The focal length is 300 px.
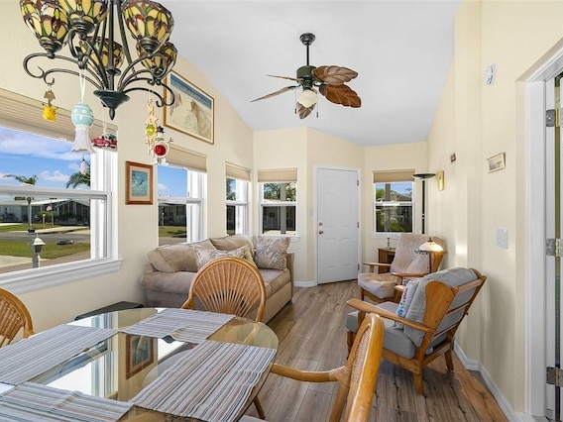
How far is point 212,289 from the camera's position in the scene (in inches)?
72.8

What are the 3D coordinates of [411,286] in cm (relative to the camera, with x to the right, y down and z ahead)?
(88, 51, 200)

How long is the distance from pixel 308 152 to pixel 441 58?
7.47 feet

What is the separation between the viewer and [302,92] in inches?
95.3

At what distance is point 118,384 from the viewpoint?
96 cm

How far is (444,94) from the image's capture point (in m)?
3.60

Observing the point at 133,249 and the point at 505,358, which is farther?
the point at 133,249

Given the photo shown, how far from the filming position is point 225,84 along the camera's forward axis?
4039 millimetres

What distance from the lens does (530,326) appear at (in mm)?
1696

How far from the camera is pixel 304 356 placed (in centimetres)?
257

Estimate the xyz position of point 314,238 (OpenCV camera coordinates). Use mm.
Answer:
(560, 458, 5010)

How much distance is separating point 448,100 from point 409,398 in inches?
119

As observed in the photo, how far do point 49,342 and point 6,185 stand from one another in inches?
52.9

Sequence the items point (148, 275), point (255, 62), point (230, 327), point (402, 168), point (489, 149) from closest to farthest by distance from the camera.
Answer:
1. point (230, 327)
2. point (489, 149)
3. point (148, 275)
4. point (255, 62)
5. point (402, 168)

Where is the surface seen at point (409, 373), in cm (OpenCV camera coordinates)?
(100, 127, 231)

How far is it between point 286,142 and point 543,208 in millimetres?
3821

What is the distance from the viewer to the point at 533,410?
169 centimetres

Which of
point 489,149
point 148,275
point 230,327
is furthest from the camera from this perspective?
point 148,275

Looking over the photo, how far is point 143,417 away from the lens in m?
0.80

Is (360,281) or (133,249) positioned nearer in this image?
(133,249)

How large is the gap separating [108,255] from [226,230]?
2.02 m

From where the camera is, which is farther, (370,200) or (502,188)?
(370,200)

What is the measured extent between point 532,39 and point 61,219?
3.34 meters
